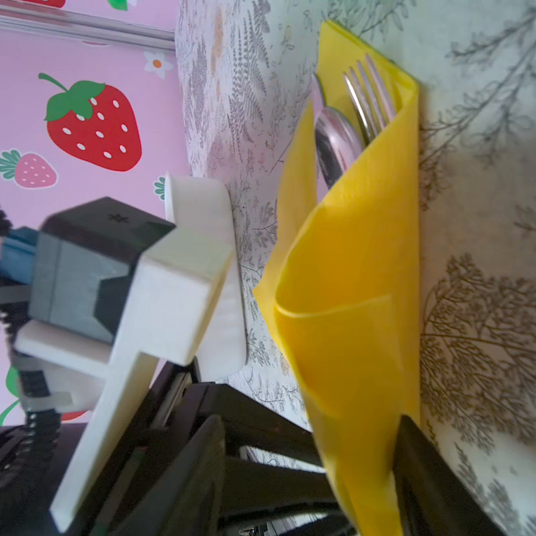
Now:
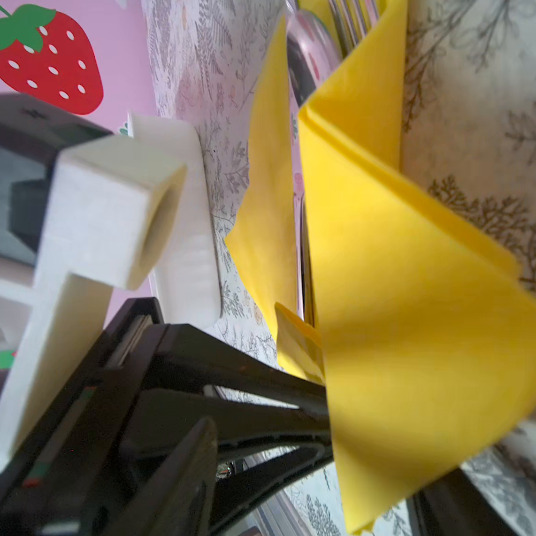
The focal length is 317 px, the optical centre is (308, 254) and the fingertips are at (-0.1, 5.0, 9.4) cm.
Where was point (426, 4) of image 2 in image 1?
[437, 109]
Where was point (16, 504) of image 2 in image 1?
out of view
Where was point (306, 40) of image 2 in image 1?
[334, 135]
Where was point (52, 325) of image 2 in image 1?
[120, 397]
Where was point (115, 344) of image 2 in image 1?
[159, 402]
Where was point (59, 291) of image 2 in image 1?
[130, 368]
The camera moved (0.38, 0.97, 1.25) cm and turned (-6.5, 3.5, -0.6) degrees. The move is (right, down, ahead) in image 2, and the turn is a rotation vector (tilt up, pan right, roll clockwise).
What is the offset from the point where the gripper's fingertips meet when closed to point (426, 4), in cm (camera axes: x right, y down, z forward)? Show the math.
Match in image 1: (437, 109)
Lens distortion: small
With the camera's turn undone = (437, 109) rotated by (6.5, -3.5, 0.6) degrees = (424, 68)
Shift in y = 68 - 4 = 64 px
Pixels from centre = 68 - 254 = -186 px
Depth = (focal length * move down - pixels from centre * move ahead) / shift = (317 * 0.97 - (-186) * 1.25) / 64 = (307.49 - (-232.5)) / 64 = 539.99 / 64 = 8.4 cm
Right of the camera ≈ 3.2 cm
Down from the camera ≈ -6.2 cm
From the fingertips = (right, down, depth) - fingertips = (3.2, -6.2, 8.4) - (-0.1, 5.0, 9.4) = (3.3, -11.2, -1.0) cm
Between the fingers? no
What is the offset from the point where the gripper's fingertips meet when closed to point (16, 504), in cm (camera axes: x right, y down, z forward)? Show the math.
Match in image 1: out of view, so can't triangulate
Depth by eye ≈ 7.7 cm
Right of the camera ≈ -7.1 cm
Down from the camera ≈ 5.7 cm
From the fingertips = (right, down, depth) - fingertips = (-7.1, 5.7, 7.7) - (-0.1, 5.0, 9.4) = (-7.0, 0.7, -1.7) cm
Between the fingers? no
